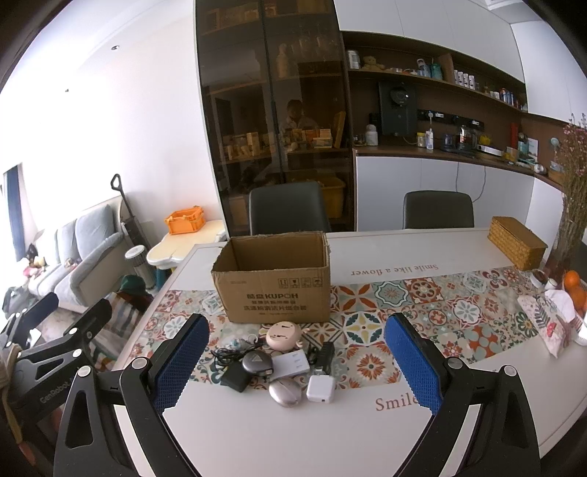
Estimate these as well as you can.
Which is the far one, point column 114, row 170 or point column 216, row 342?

point column 114, row 170

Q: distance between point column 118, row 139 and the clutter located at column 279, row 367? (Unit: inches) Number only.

91

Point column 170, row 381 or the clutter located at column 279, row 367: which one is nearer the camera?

point column 170, row 381

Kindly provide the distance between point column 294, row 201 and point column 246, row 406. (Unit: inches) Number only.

37

